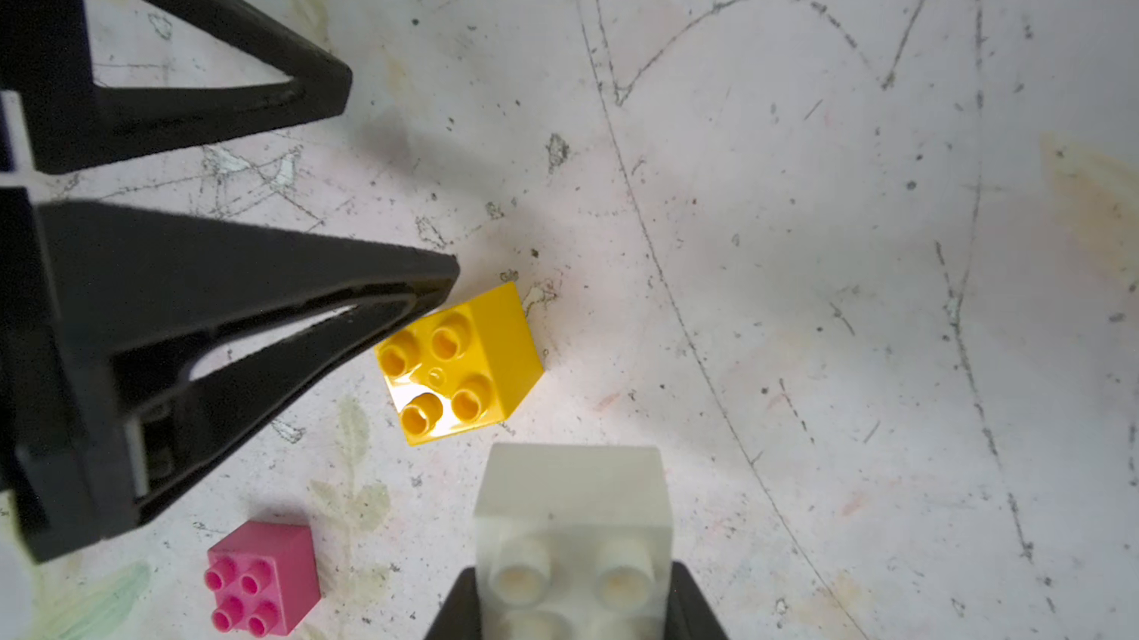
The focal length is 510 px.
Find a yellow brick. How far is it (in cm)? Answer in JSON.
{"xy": [458, 365], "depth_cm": 13.7}
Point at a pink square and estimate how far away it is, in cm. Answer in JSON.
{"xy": [262, 579], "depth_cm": 18.8}
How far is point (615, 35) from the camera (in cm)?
14.9
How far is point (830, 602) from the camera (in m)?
0.164
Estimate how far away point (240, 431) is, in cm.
10.8
